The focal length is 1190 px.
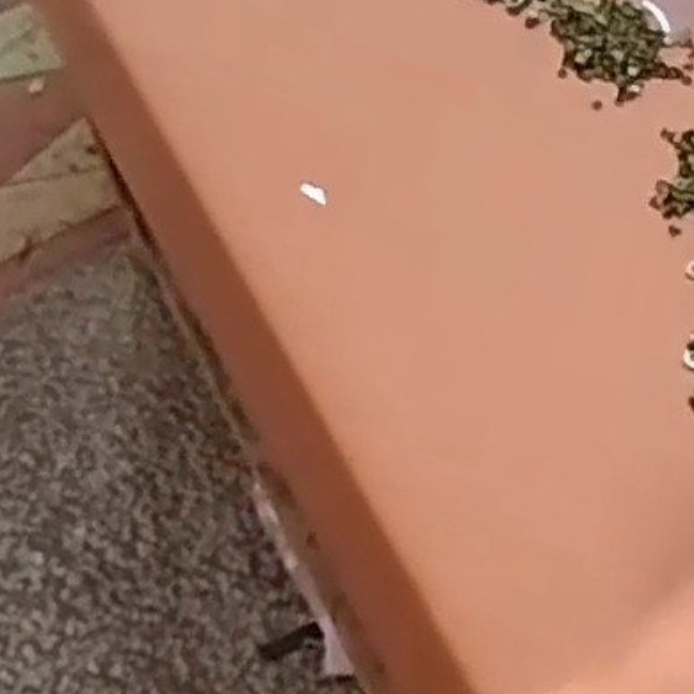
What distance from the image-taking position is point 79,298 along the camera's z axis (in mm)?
1591

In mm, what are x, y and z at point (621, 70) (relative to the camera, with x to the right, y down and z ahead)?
(146, -147, 615)

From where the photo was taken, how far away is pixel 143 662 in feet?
4.32

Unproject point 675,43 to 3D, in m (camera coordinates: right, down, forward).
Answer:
(0.178, -0.164, 0.622)

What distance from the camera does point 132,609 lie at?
4.391 feet

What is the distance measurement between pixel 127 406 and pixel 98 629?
27.5cm

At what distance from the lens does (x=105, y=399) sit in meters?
1.50

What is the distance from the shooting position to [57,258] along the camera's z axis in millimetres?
1658

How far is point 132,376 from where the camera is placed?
1.51 meters

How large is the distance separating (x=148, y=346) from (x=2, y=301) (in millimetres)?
241

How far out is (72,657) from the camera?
52.08 inches

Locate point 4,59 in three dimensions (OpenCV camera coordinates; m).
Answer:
(-0.568, -0.478, 1.969)

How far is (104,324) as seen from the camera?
157.0cm

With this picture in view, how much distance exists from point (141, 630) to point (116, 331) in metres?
0.40

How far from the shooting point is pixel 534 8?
2.119 ft
